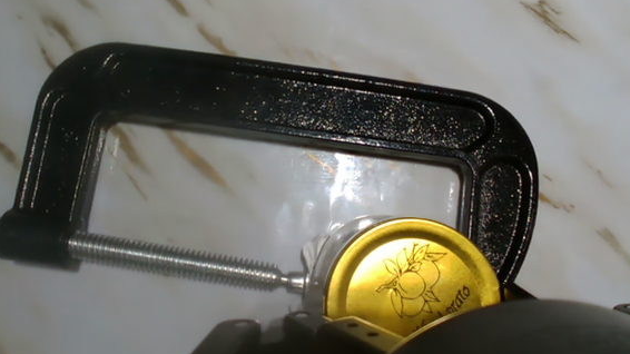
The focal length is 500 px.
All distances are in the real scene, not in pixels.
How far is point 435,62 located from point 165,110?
0.169 meters

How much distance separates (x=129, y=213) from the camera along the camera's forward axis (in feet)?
1.002

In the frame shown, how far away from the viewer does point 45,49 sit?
31.7 cm

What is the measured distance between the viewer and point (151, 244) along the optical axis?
0.291 m

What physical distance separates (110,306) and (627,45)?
35.9 cm

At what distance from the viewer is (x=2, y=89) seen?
0.313 metres

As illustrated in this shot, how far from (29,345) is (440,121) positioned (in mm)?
272

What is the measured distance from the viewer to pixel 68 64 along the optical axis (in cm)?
30.2

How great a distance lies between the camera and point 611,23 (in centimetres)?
32.3

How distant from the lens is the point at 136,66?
30.4cm

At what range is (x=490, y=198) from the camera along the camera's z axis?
29.5cm

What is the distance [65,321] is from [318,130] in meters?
0.184

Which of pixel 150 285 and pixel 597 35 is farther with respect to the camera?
pixel 597 35

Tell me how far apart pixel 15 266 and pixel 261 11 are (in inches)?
8.37

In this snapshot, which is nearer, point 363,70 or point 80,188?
point 80,188

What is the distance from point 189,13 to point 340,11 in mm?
95

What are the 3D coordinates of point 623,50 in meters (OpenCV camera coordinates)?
(0.199, -0.081, 0.321)

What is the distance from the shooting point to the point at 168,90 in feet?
0.991

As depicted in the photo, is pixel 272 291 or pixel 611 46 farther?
pixel 611 46

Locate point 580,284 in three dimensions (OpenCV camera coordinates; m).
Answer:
(0.160, 0.065, 0.301)

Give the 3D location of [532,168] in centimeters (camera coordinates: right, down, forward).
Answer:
(12.9, -0.5, 29.6)
